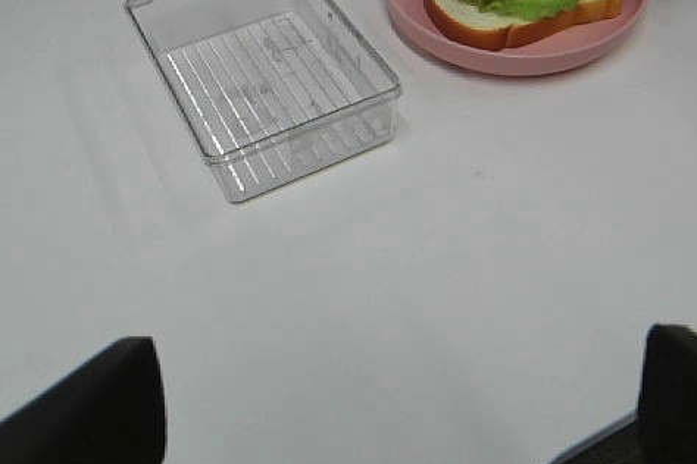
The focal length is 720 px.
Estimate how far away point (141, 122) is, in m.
0.52
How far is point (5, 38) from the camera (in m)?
0.58
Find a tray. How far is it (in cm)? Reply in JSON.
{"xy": [280, 90], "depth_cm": 53.6}
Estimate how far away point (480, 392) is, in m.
0.38
